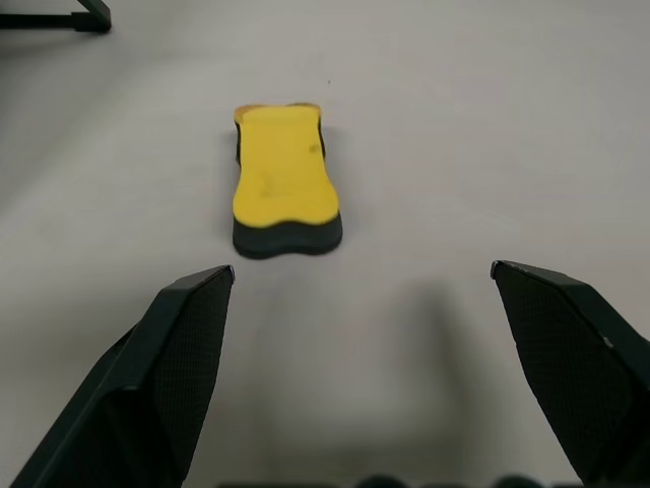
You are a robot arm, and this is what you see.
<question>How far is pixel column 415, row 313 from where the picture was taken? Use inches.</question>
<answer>That's 5.0 in.</answer>
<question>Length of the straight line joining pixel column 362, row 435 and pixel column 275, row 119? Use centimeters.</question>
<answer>About 12.0 cm.</answer>
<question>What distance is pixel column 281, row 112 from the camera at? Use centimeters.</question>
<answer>Pixel column 281, row 112 sits about 16.6 cm away.</answer>
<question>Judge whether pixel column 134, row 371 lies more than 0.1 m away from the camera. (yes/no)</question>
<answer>No</answer>
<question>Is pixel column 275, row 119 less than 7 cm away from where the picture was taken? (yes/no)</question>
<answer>No</answer>
